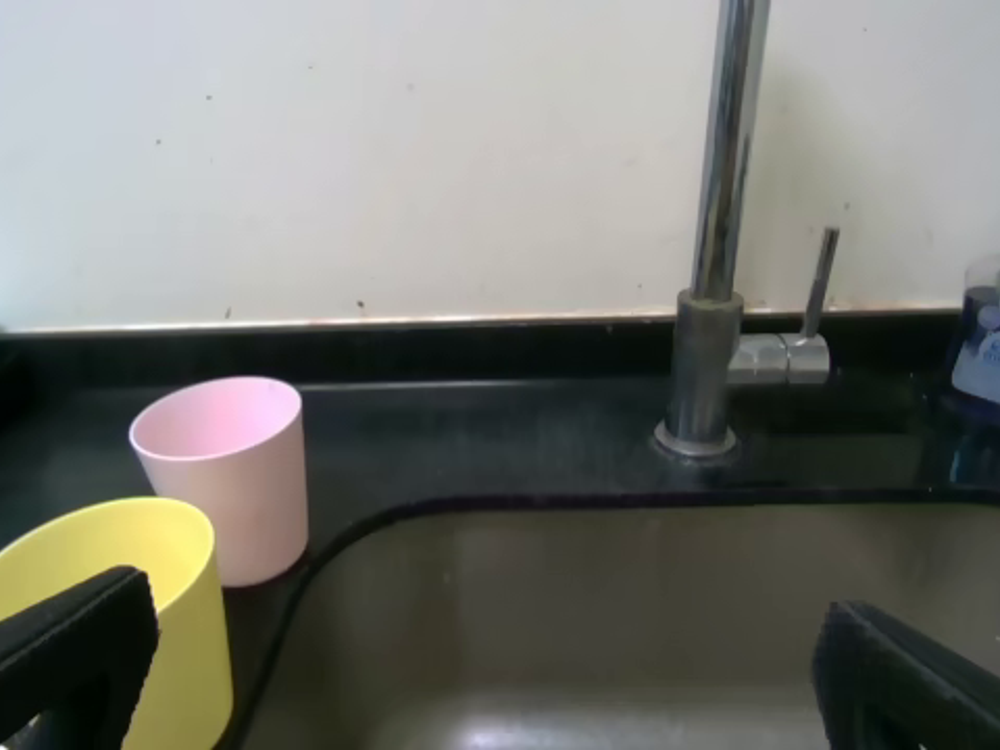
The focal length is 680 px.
Suppose something hits the yellow cup at (146, 532) on the side next to the faucet. Does the yellow cup at (146, 532) move left or right in the image?
Answer: left
If I put my fingers on the left side of the faucet, from the camera's view, are they between the faucet and the yellow cup at (146, 532)?
Answer: yes
Sweeping a ruler's edge bottom-to-top across the picture, which object does it meet first, the yellow cup at (146, 532) or the faucet?
Answer: the yellow cup
Judging sizes from this photo as if everything were the same distance away, would you underestimate or overestimate the size of the faucet relative to the yellow cup at (146, 532)?
Answer: underestimate
